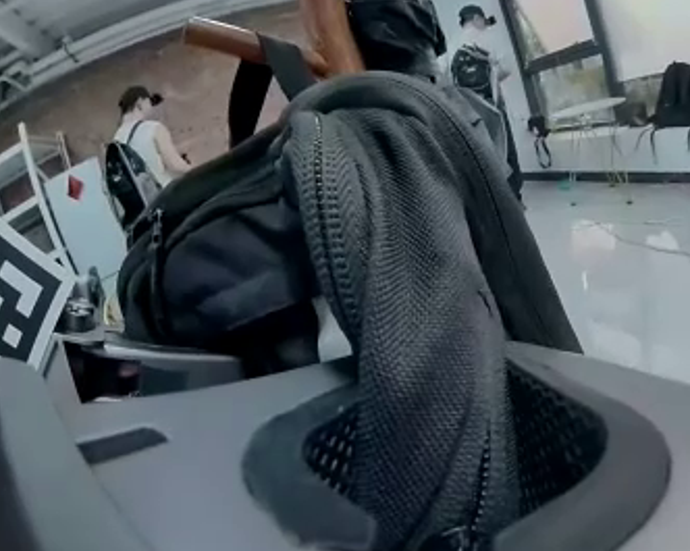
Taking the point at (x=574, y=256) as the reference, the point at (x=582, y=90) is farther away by 0.47 m.
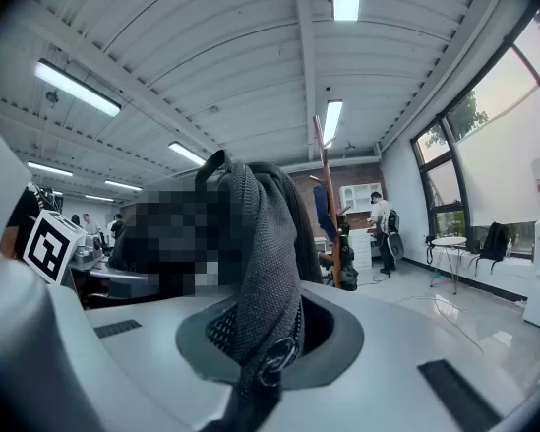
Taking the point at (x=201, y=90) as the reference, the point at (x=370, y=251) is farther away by 1.28 m.
